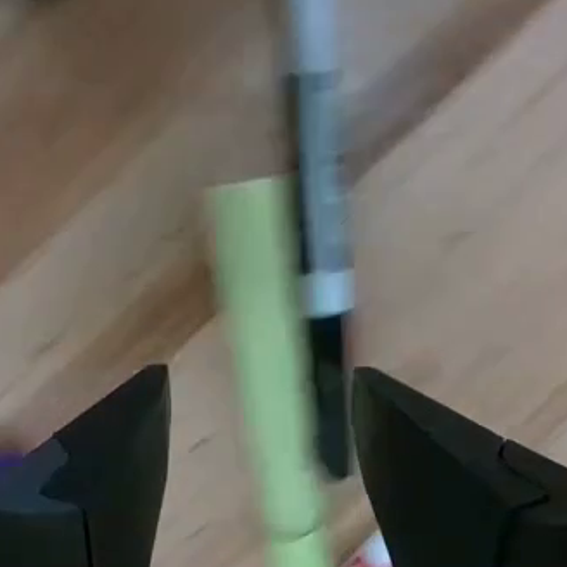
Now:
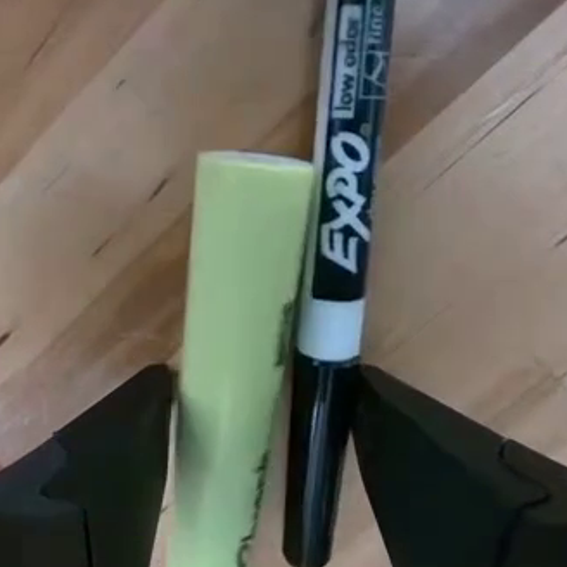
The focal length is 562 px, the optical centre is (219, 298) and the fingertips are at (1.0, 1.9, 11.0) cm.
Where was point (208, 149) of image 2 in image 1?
[214, 185]
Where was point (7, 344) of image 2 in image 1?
[54, 349]
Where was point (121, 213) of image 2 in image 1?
[146, 251]
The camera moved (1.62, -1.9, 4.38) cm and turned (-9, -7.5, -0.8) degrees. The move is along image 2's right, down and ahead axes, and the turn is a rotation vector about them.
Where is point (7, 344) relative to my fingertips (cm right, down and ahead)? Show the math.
Same point in image 1: (54, 349)
Lens distortion: small
Without the rotation = (54, 349) rotated by (9, 7.5, 0.8) degrees = (132, 258)
Disparity in x = 132 - 7 = 125 px
Pixels from centre = 132 - 219 = -87 px
Depth = (focal length × move right - pixels from centre × move ahead) / disparity = (562 × 1.62 - (-87) × 4.38) / 125 = (910.44 - (-381.06)) / 125 = 1291.5 / 125 = 10.3 cm
Right of the camera = (x - centre x) × depth / focal length = (7 - 219) × 10.3 / 562 = -3.9 cm
Down from the camera = (y - centre y) × depth / focal length = (344 - 298) × 10.3 / 562 = 0.8 cm
From the fingertips = (right, down, depth) - fingertips = (-3.9, 0.8, 10.3) - (1.0, 1.9, 11.0) = (-4.9, -1.1, -0.7) cm
Would closing now pinch that exact spot? maybe
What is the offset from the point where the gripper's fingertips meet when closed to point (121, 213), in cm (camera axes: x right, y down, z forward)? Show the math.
Same point in image 1: (146, 251)
Lens distortion: small
Without the rotation = (146, 251) rotated by (9, 7.5, 0.8) degrees = (220, 160)
Disparity in x = 220 - 121 = 99 px
Pixels from centre = 220 - 219 = 1 px
Depth = (focal length × move right - pixels from centre × move ahead) / disparity = (562 × 1.62 - 1 × 4.38) / 99 = (910.44 - 4.38) / 99 = 906.06 / 99 = 9.2 cm
Right of the camera = (x - centre x) × depth / focal length = (121 - 219) × 9.2 / 562 = -1.6 cm
Down from the camera = (y - centre y) × depth / focal length = (213 - 298) × 9.2 / 562 = -1.4 cm
From the fingertips = (right, down, depth) - fingertips = (-1.6, -1.4, 9.2) - (1.0, 1.9, 11.0) = (-2.6, -3.3, -1.8) cm
Would closing now pinch that exact spot? no
